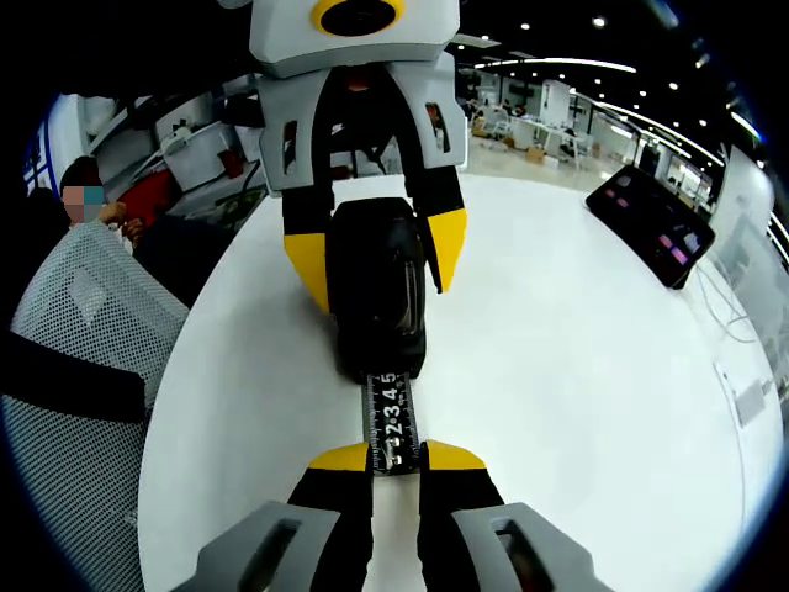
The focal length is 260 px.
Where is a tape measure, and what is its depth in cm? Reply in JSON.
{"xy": [390, 419], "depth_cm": 12.3}
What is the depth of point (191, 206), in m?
0.83
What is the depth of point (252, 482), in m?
0.11
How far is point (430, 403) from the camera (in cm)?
14.2
